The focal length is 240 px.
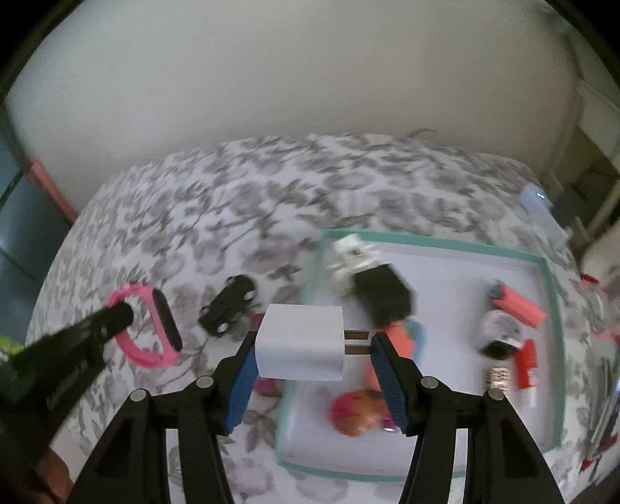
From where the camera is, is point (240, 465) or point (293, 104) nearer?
point (240, 465)

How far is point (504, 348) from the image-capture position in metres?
0.164

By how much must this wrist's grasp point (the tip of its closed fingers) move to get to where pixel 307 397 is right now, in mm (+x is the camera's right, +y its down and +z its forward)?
(-7, 77, 69)

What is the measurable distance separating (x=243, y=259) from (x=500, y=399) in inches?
11.21

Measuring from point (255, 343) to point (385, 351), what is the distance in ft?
0.195

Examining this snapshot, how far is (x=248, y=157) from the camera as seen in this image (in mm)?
414

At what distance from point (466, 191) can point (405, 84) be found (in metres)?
0.239

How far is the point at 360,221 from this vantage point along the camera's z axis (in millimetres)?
287

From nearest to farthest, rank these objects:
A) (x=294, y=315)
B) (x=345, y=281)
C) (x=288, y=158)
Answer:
(x=294, y=315), (x=345, y=281), (x=288, y=158)

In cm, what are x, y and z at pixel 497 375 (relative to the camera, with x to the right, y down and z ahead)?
(17.3, 9.6, 16.0)

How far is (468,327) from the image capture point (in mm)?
205

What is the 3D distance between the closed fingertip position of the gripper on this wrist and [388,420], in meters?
0.099

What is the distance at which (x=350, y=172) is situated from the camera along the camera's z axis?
0.345m

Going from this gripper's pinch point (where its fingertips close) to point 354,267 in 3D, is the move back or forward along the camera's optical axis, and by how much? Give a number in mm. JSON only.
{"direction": "forward", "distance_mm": 89}

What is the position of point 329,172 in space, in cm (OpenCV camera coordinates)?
(2.5, -15.7, 35.0)

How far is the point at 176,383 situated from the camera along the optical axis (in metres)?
0.217

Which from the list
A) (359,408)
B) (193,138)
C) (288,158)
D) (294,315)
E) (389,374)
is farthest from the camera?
(193,138)

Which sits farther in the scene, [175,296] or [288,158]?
[288,158]

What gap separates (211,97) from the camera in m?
0.399

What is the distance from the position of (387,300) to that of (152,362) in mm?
192

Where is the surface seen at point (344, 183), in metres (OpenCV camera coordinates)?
(0.044, -0.131, 0.332)

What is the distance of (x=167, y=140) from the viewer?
1.645 ft

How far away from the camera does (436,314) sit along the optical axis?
0.716 feet

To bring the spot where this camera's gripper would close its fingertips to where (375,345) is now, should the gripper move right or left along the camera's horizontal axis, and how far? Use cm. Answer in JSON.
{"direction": "right", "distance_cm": 2.8}

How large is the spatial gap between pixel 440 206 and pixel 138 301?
1.486 ft

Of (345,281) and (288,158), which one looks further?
(288,158)

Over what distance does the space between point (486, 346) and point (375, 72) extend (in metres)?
0.466
